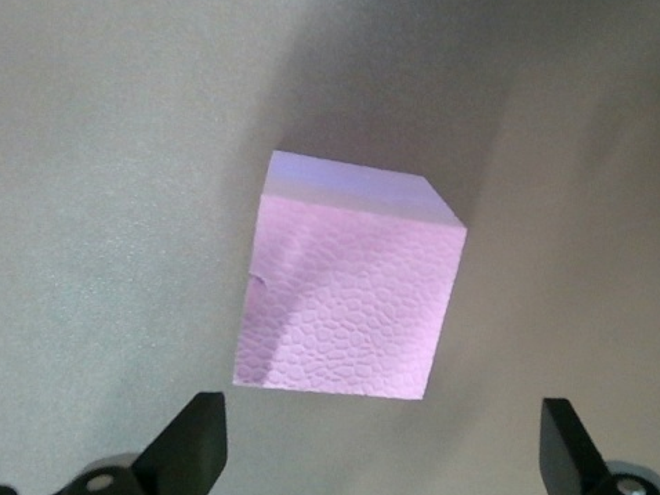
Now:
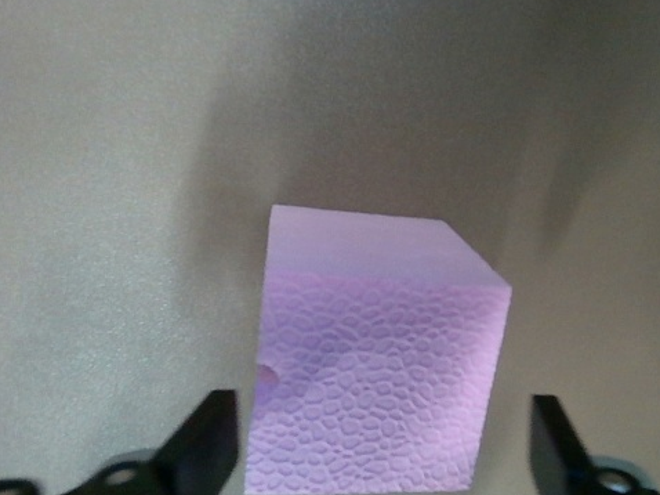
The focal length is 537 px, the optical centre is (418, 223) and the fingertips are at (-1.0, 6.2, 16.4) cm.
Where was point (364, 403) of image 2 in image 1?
[336, 315]
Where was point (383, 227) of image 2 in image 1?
[368, 176]
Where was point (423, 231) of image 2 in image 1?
[402, 182]
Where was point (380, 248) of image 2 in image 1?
[363, 190]
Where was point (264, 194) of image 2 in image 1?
[268, 143]
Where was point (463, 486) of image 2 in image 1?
[416, 396]
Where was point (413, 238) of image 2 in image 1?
[393, 188]
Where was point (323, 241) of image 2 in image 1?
[316, 180]
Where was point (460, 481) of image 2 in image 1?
[414, 392]
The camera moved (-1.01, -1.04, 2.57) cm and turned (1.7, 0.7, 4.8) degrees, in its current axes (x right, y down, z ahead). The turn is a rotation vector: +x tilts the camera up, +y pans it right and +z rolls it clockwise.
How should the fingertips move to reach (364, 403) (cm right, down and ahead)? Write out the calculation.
Match in image 1: (336, 315)
Lens distortion: small
Without the rotation = (336, 315) rotated by (-1.7, -0.7, -4.8) degrees = (338, 339)
Disparity in y = 339 - 403 = -64 px
Pixels from centre = 339 - 223 = 116 px
Depth = (focal length · move down - pixels from centre · move ahead) / disparity = (537 · (-1.04) - 116 · 2.57) / (-64) = (-558.48 - 298.12) / (-64) = -856.6 / (-64) = 13.4 cm
Right of the camera = (x - centre x) · depth / focal length = (364 - 418) · 13.4 / 537 = -1.3 cm
Down from the camera = (y - centre y) · depth / focal length = (403 - 223) · 13.4 / 537 = 4.5 cm
From the fingertips = (right, down, depth) - fingertips = (-1.3, 4.5, 13.4) - (-1.0, 6.2, 16.4) = (-0.3, -1.7, -3.0) cm
Between the fingers? no
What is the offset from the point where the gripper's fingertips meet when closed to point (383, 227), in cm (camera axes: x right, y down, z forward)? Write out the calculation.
Match in image 1: (368, 176)
Lens distortion: small
Without the rotation = (368, 176) rotated by (-1.7, -0.7, -4.8) degrees = (358, 197)
Disparity in y = 197 - 227 = -30 px
Pixels from centre = 197 - 223 = -26 px
Depth = (focal length · move down - pixels from centre · move ahead) / disparity = (537 · (-1.04) - (-26) · 2.57) / (-30) = (-558.48 - (-66.82)) / (-30) = -491.66 / (-30) = 16.4 cm
Right of the camera = (x - centre x) · depth / focal length = (383 - 418) · 16.4 / 537 = -1.1 cm
Down from the camera = (y - centre y) · depth / focal length = (227 - 223) · 16.4 / 537 = 0.1 cm
From the fingertips = (right, down, depth) - fingertips = (-1.1, 0.1, 16.4) - (-1.0, 6.2, 16.4) = (-0.1, -6.1, 0.0) cm
Between the fingers? no
